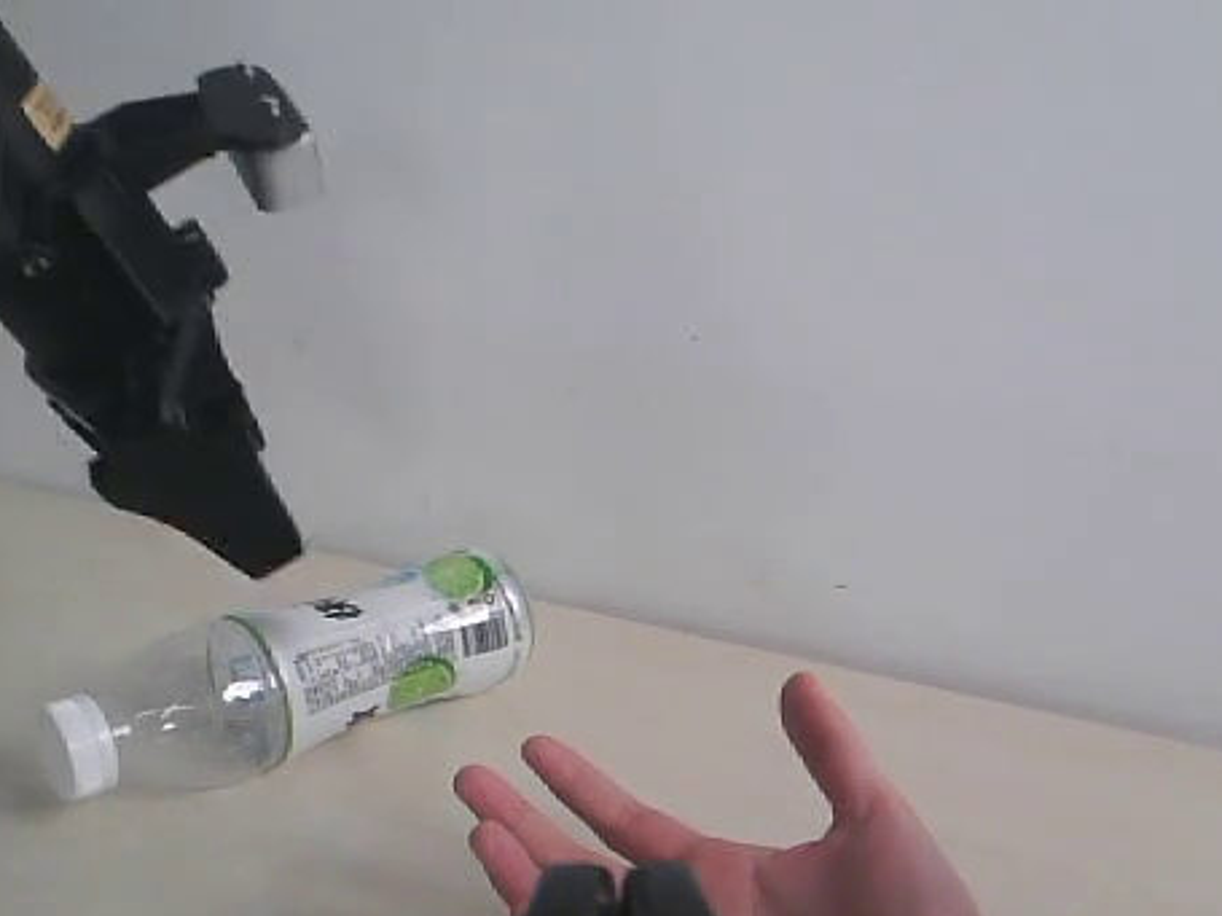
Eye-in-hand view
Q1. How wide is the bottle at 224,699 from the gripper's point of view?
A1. 6.2 cm.

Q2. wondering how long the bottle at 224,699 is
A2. 22.1 cm.

